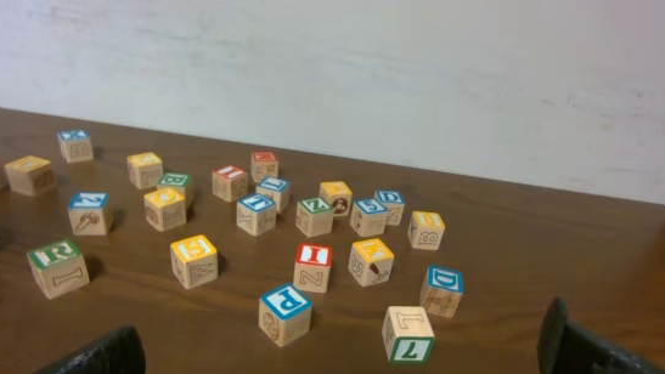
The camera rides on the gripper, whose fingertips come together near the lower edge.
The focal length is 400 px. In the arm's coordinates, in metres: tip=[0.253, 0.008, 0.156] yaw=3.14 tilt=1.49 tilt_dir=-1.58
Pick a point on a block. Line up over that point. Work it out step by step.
Block: at (285, 304)
Going straight down, the gripper lands: below the image
Offset right in the image: about -0.026 m
Offset up in the image: about 0.158 m
Image right, in the arm's axes = (cos(yaw), sin(yaw)) = (cos(3.14), sin(3.14)) = (-1.000, 0.002)
Image up, in the arm's axes = (-sin(yaw), cos(yaw)) = (-0.002, -1.000)
Move = offset right * image right + offset up * image up = -0.026 * (-1.000, 0.002) + 0.158 * (-0.002, -1.000) = (0.026, -0.158) m
New position = tip + move = (0.253, 0.008) + (0.026, -0.158) = (0.279, -0.150) m
Length of the move = sqrt(0.026^2 + (-0.158)^2) = 0.160 m
Lined up before the move (within 0.02 m)? 0.160 >= 0.02, so no
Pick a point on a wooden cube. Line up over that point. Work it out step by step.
Wooden cube: at (409, 334)
Going straight down, the gripper lands: below the image
Offset right in the image: about 0.065 m
Offset up in the image: about 0.141 m
Image right, in the arm's axes = (cos(yaw), sin(yaw)) = (cos(3.14), sin(3.14)) = (-1.000, 0.002)
Image up, in the arm's axes = (-sin(yaw), cos(yaw)) = (-0.002, -1.000)
Move = offset right * image right + offset up * image up = 0.065 * (-1.000, 0.002) + 0.141 * (-0.002, -1.000) = (-0.065, -0.141) m
New position = tip + move = (0.253, 0.008) + (-0.065, -0.141) = (0.188, -0.133) m
Length of the move = sqrt((-0.065)^2 + (-0.141)^2) = 0.155 m
Lined up before the move (within 0.02 m)? 0.155 >= 0.02, so no
